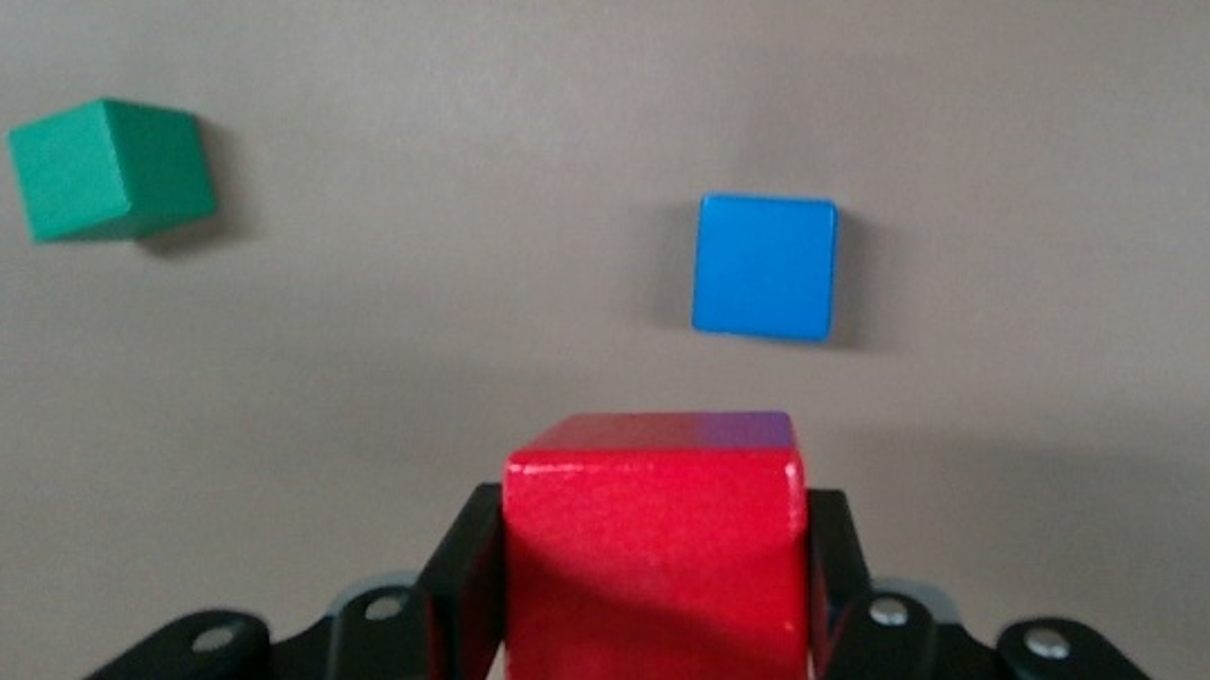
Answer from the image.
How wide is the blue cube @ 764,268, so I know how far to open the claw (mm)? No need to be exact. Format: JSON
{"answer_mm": 49}

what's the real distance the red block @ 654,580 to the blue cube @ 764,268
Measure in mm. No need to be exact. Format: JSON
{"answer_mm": 166}

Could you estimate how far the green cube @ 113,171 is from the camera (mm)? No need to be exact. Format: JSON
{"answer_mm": 353}

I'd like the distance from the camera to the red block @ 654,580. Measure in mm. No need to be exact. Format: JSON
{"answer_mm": 141}

